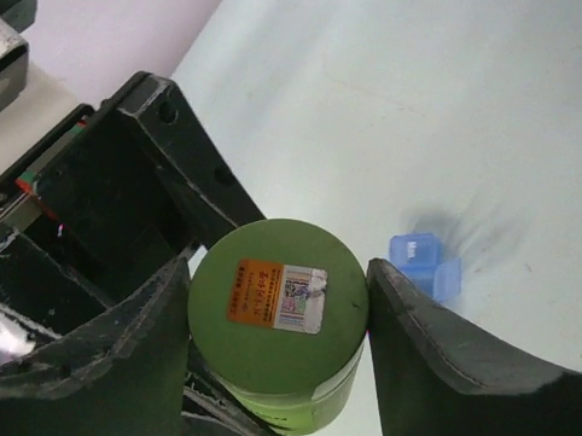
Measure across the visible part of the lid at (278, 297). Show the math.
Real size ≈ 4.6 cm
Opposite edges: (278, 220), (278, 393)
Size in the image = 393 − 220 = 173 px
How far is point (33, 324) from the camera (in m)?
0.162
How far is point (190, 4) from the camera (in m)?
0.756
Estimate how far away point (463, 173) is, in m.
0.449
